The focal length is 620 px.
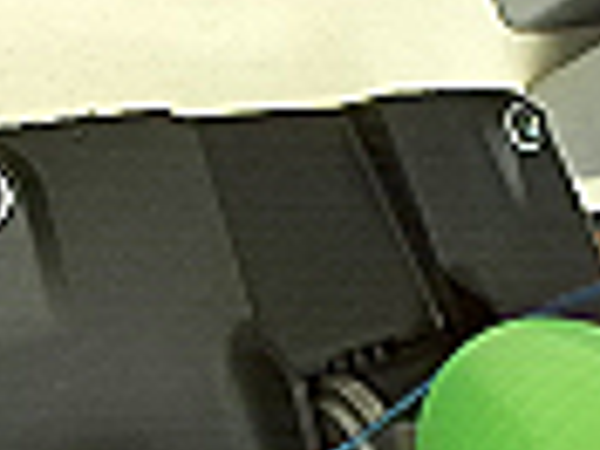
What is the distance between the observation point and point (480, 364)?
158 millimetres

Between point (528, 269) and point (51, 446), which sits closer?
point (51, 446)

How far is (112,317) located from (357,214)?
9.91 inches

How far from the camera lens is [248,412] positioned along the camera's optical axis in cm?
43.1

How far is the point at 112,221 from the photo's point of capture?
0.462m

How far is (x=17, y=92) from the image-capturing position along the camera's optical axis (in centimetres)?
72.5

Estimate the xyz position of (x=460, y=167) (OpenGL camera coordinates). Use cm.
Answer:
(16.2, 5.8, -62.0)

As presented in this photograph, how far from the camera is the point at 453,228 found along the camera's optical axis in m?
0.586

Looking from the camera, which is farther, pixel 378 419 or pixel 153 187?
pixel 153 187

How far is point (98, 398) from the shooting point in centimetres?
41.5

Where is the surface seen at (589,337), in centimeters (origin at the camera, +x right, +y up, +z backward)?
(7.3, -2.8, -15.1)

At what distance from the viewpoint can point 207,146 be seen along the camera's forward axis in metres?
0.565

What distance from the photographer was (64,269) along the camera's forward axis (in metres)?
0.440

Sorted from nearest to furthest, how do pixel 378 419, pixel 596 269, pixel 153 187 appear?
1. pixel 378 419
2. pixel 153 187
3. pixel 596 269

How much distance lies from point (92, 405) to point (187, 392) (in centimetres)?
6.2

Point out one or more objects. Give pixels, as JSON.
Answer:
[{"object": "blue cable", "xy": [432, 385]}]

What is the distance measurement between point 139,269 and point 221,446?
0.139m

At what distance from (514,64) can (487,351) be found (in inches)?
31.96
